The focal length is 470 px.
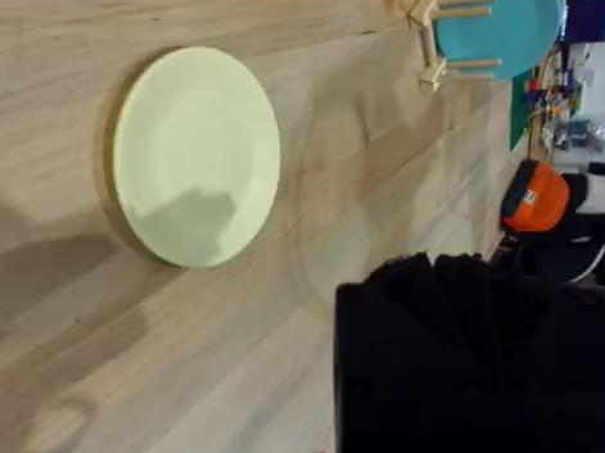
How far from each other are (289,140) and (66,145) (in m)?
0.153

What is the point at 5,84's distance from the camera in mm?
178

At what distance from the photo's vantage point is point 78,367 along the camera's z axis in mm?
217

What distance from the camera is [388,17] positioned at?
41.0cm

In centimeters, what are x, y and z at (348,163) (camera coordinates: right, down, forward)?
(3.9, -5.2, 38.9)

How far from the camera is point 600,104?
2241 mm

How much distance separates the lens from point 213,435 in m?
0.299

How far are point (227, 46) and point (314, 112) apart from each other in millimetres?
92

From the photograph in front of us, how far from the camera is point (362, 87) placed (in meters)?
0.392

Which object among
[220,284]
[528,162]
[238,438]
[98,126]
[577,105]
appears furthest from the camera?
[528,162]

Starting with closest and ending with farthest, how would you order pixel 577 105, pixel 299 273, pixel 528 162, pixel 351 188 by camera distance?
pixel 299 273, pixel 351 188, pixel 577 105, pixel 528 162

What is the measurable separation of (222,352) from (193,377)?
0.98 inches

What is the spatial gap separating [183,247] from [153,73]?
0.087 m

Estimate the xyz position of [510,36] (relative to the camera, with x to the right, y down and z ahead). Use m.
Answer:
(0.207, -0.189, 0.457)

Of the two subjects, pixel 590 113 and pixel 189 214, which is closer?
pixel 189 214

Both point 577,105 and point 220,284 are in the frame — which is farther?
point 577,105

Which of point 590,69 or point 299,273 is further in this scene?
point 590,69

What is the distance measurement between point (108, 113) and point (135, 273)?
77 millimetres

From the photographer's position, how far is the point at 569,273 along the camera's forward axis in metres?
1.735

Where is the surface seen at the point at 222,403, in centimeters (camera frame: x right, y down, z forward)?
(-5.1, 11.4, 30.1)

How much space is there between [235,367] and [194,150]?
0.145m

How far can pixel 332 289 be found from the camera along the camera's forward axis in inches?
15.60

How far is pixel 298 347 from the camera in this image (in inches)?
14.46
